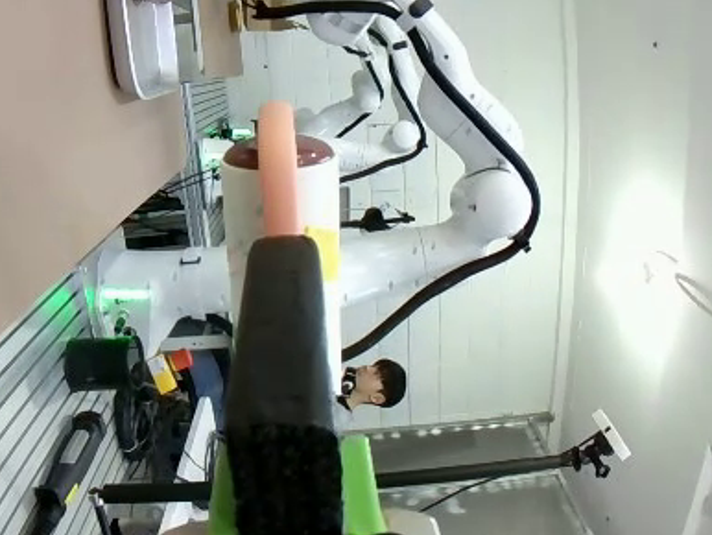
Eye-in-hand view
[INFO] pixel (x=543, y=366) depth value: 468.7cm.
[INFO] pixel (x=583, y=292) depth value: 419.3cm.
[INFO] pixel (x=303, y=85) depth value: 395.0cm.
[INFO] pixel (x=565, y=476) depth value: 421.2cm.
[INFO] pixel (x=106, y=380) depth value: 92.4cm.
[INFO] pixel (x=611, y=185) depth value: 369.7cm.
